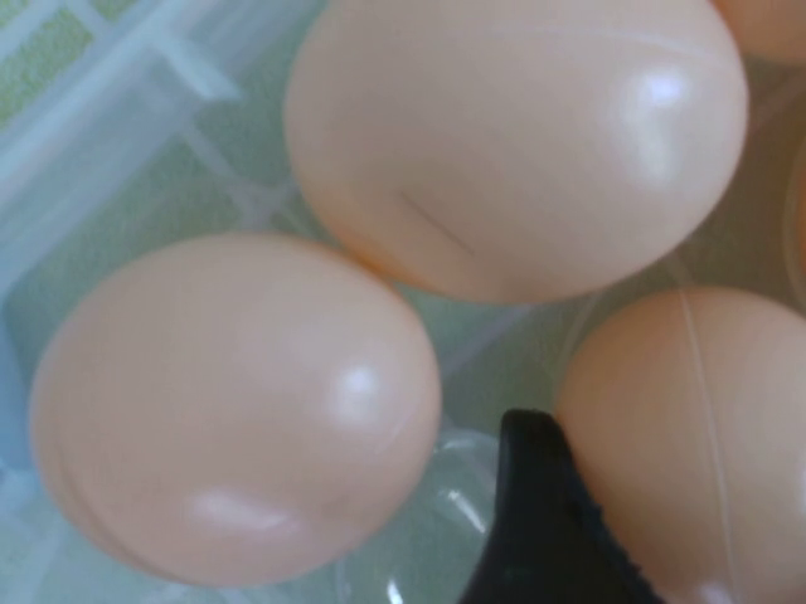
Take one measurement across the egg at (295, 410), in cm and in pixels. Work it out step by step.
Real span ≈ 4.9 cm
Edge pixels: (32, 410), (440, 410)
Span in pixels = 440 - 32 = 408 px
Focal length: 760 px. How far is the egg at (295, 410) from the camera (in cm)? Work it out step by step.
Distance from the camera = focal length × real span / span in pixels = 760 × 4.9 / 408 = 9.1 cm
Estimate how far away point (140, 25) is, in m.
0.12
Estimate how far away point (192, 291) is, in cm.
8.5
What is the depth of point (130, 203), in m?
0.12
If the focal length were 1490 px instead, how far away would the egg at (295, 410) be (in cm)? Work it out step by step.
Distance from the camera = focal length × real span / span in pixels = 1490 × 4.9 / 408 = 17.9 cm
